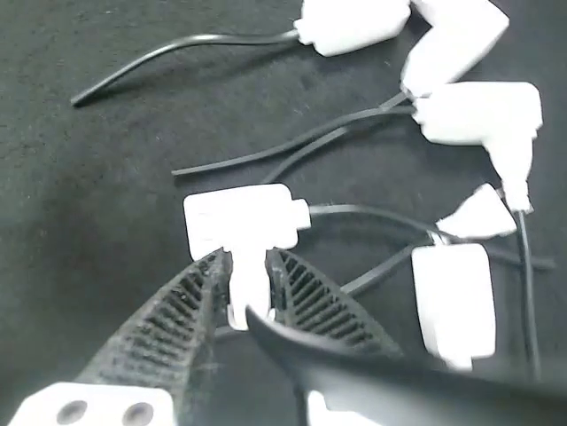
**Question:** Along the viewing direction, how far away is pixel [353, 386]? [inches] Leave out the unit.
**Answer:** 2.8

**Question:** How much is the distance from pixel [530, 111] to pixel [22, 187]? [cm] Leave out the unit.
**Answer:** 25.8

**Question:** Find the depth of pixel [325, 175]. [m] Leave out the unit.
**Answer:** 0.215

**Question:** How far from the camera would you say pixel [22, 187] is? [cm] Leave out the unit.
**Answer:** 20.6

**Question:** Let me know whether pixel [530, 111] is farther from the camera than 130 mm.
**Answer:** Yes.

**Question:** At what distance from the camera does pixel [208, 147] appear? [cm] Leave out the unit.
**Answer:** 21.5

